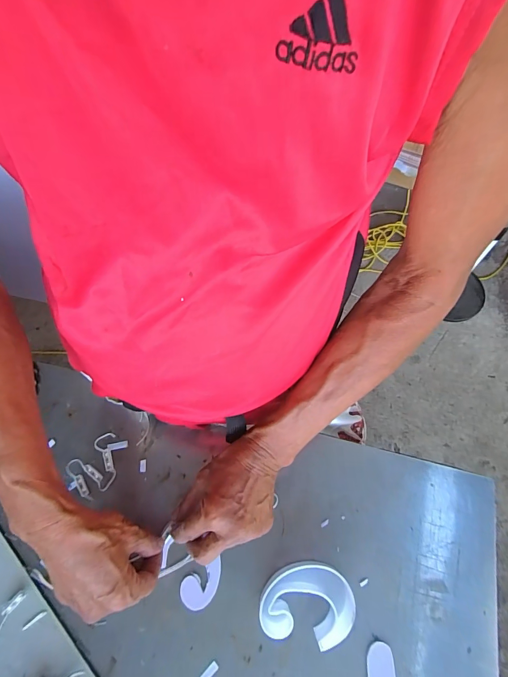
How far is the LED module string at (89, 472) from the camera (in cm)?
43.0
